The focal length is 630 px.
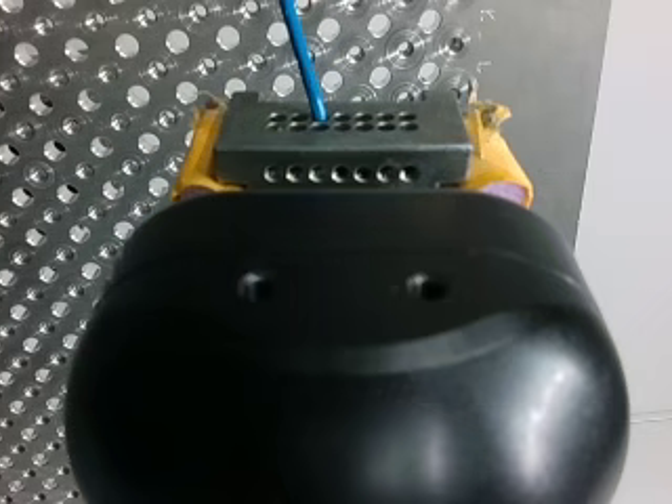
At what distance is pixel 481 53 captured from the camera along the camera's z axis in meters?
0.258

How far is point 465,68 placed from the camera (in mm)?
259

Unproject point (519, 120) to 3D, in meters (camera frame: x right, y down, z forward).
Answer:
(0.078, -0.055, 0.269)

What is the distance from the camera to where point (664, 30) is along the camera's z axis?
48.7 centimetres

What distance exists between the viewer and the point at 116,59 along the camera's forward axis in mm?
247

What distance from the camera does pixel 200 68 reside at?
0.824 ft

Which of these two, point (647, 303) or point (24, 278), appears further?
point (647, 303)

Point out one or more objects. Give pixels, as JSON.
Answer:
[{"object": "dark connector", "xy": [343, 166]}]

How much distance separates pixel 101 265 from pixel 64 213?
0.092 ft

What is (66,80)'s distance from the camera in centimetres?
25.0

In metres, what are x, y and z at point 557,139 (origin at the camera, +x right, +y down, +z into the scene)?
(0.095, -0.048, 0.274)

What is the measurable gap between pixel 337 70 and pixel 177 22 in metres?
0.065

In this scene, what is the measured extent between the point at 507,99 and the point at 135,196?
0.533 ft

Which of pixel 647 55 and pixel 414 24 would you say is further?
pixel 647 55

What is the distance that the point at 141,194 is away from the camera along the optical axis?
26.8 centimetres

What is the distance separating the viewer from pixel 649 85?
1.631 feet

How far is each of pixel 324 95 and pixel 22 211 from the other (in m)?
0.138

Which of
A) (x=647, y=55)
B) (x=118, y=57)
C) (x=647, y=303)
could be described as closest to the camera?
(x=118, y=57)
